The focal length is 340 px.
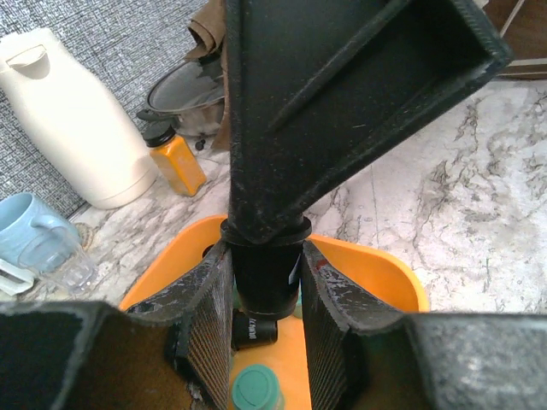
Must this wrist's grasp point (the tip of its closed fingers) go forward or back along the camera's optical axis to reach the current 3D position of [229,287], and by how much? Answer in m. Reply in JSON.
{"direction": "back", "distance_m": 0.031}

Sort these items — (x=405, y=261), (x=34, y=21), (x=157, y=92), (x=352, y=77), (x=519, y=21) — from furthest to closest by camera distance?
(x=157, y=92), (x=34, y=21), (x=519, y=21), (x=405, y=261), (x=352, y=77)

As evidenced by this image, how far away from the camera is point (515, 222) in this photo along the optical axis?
1.042 feet

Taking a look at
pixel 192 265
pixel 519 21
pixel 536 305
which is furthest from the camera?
pixel 519 21

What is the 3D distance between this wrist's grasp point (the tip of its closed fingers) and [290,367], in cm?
17.8

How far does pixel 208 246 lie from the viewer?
0.350 meters

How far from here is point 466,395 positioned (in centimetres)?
2.9

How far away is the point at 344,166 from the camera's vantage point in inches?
3.69

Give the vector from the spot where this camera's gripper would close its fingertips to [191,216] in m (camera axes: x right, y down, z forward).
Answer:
(-0.109, -0.004, 0.319)

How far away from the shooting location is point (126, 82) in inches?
25.21

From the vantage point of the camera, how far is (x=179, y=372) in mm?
62

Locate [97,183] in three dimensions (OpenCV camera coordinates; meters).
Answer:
(-0.264, -0.035, 0.502)

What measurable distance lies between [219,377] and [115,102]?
49.7 cm

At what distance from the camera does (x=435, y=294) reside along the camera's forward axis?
293 mm

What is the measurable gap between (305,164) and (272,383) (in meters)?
0.199

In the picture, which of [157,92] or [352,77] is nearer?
[352,77]

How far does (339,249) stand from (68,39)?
0.574 metres

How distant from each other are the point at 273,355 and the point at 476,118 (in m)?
0.392

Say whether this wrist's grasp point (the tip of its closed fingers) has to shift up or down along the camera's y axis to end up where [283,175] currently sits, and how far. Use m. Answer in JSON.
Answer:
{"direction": "up", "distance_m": 0.027}

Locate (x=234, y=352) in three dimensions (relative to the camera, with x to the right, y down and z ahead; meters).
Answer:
(-0.035, 0.131, 0.299)

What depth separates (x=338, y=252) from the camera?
0.929 ft

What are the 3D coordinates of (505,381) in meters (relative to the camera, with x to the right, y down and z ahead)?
(0.021, 0.016, 0.030)

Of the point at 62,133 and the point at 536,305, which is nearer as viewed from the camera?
the point at 536,305

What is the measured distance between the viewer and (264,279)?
5.17 inches

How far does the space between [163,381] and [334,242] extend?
23.3 centimetres

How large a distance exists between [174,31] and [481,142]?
0.612m

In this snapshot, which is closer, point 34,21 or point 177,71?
point 34,21
